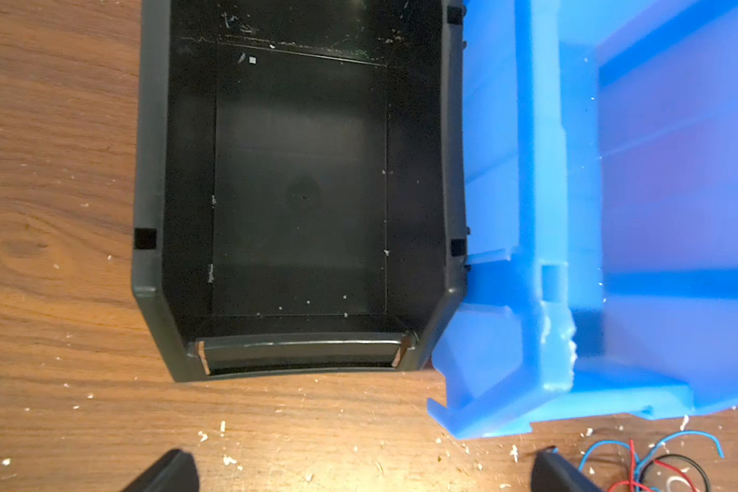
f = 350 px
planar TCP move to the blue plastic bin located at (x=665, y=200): right by 0.179 metres and up by 0.023 metres
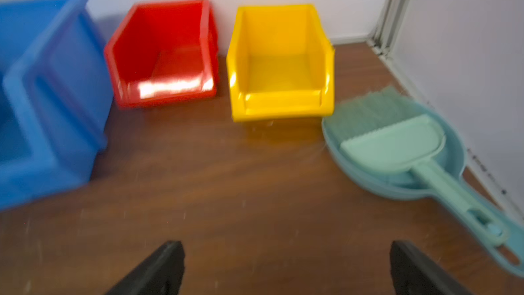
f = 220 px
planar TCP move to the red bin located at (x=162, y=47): left by 0.217 metres and up by 0.027 metres
